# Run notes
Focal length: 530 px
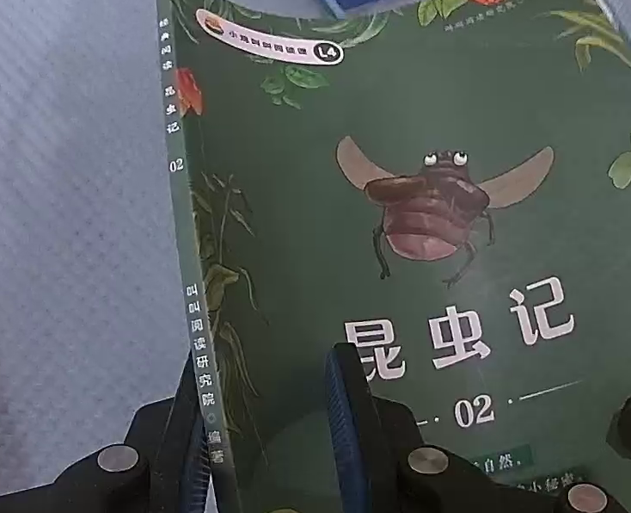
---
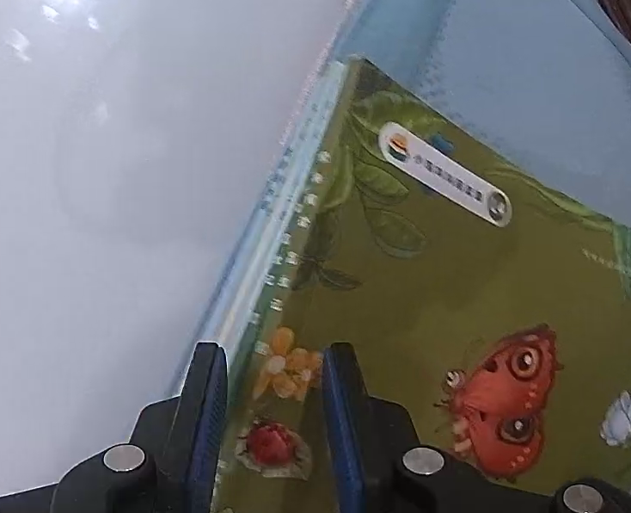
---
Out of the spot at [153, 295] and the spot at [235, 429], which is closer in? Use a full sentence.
Looking at the spot at [153, 295] and the spot at [235, 429], what sits nearer the lens is the spot at [235, 429].
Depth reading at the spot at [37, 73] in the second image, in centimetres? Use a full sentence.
The distance from the camera to the spot at [37, 73] in the second image is 15.6 cm.
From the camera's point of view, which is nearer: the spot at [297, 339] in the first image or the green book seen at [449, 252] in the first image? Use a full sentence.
Looking at the spot at [297, 339] in the first image and the green book seen at [449, 252] in the first image, the camera sits closer to the spot at [297, 339] in the first image.
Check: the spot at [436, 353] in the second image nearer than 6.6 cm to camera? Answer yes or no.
no
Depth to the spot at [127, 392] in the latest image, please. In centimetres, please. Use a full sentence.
The depth of the spot at [127, 392] in the latest image is 16.4 cm.
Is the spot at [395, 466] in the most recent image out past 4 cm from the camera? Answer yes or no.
yes
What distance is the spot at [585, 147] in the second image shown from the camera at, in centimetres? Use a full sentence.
Seen from the camera, the spot at [585, 147] in the second image shown lies at a depth of 26.3 cm.
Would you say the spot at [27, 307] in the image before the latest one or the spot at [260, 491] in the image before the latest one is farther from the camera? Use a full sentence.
Between the spot at [27, 307] in the image before the latest one and the spot at [260, 491] in the image before the latest one, the one lying at greater depth is the spot at [27, 307] in the image before the latest one.
